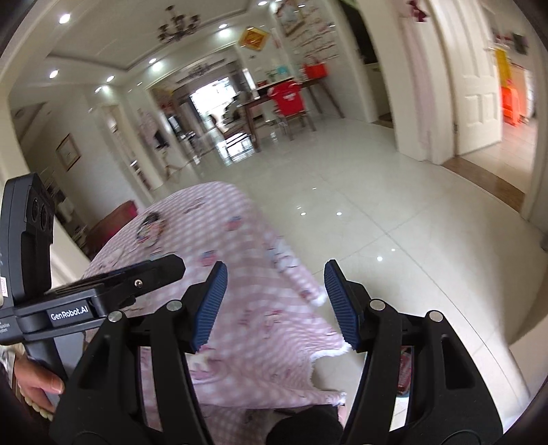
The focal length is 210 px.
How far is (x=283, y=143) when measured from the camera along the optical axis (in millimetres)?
2820

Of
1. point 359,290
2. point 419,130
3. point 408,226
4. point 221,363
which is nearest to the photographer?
point 359,290

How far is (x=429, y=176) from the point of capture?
47.13 inches

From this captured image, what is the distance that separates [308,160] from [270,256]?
6.125 feet

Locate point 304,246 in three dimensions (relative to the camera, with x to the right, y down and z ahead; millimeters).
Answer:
(162, 203, 1179)

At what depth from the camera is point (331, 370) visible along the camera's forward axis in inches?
23.56

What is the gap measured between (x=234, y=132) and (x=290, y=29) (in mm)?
2123

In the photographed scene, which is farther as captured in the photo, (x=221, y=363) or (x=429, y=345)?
(x=221, y=363)

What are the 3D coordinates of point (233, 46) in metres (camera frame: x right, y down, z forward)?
(-0.892, -3.430, 3.365)

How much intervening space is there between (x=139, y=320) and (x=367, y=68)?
2938 mm

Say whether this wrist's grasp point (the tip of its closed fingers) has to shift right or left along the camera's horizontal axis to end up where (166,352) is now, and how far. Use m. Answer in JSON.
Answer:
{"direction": "left", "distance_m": 0.037}

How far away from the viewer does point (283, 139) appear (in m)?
2.98

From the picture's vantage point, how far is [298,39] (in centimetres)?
262.0

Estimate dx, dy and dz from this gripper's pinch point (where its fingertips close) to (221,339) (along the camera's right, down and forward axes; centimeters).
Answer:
(-5.7, 9.5, 5.2)

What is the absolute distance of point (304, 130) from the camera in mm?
2978

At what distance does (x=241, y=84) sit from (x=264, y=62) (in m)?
1.14

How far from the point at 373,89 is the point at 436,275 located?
2398mm

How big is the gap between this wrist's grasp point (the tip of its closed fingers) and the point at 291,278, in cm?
29.0

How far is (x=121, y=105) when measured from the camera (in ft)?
9.60

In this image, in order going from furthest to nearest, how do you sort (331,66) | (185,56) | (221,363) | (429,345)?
1. (185,56)
2. (331,66)
3. (221,363)
4. (429,345)

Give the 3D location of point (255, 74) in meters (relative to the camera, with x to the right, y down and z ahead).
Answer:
(-0.436, -2.842, 3.756)

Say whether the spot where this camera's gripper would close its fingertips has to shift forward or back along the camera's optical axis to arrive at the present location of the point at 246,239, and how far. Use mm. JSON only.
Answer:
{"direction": "forward", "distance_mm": 136}

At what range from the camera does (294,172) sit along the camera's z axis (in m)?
1.98

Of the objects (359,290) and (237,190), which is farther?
(237,190)

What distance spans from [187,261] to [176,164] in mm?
4547

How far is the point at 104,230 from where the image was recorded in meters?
2.52
